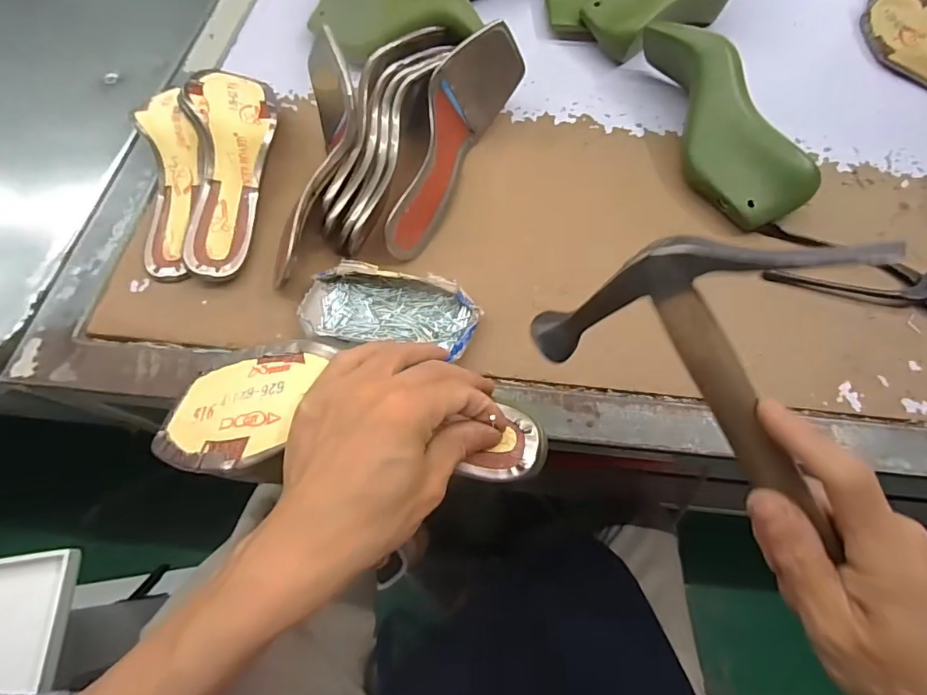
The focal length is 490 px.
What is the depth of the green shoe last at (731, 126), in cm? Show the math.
Endpoints: (649, 24), (782, 218)
Actual size ≈ 22.9 cm
Size in the image = √((782 − 649)² + (218 − 24)²) = 235 px
Depth = focal length × actual size / size in the image = 490 × 22.9 / 235 = 47.7 cm
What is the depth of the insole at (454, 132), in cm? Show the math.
Endpoints: (506, 25), (384, 242)
Actual size ≈ 22.6 cm
Size in the image = √((506 − 384)² + (242 − 25)²) = 249 px
Depth = focal length × actual size / size in the image = 490 × 22.6 / 249 = 44.5 cm
